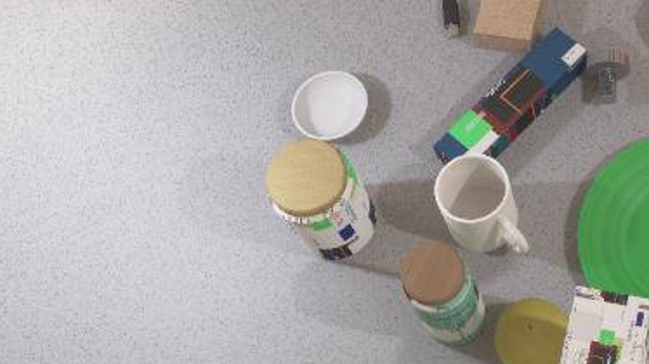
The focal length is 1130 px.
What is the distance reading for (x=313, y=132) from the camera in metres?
1.281

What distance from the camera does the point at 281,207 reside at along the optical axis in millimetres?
1117

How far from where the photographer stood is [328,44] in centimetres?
133.7

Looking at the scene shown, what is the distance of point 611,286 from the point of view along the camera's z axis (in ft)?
3.659

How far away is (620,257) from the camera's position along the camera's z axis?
113.3 cm

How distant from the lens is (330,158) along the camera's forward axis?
1124 mm

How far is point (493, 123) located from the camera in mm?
1198

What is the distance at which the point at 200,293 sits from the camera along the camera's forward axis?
1249 mm
